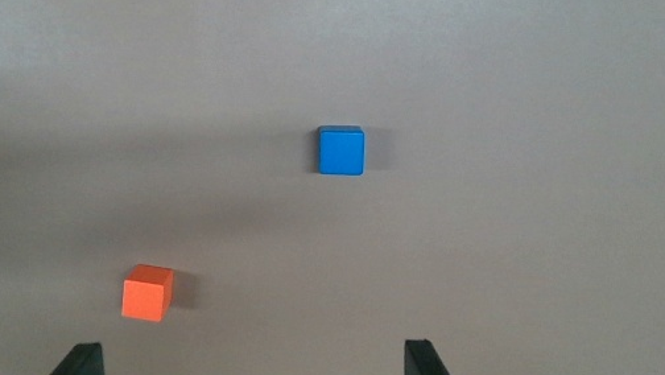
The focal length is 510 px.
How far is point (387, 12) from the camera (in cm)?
58.5
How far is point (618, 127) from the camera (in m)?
0.599
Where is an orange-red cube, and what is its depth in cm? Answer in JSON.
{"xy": [148, 287], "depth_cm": 62.1}
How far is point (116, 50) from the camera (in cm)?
61.0
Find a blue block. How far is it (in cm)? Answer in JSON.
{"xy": [342, 141], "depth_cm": 57.3}
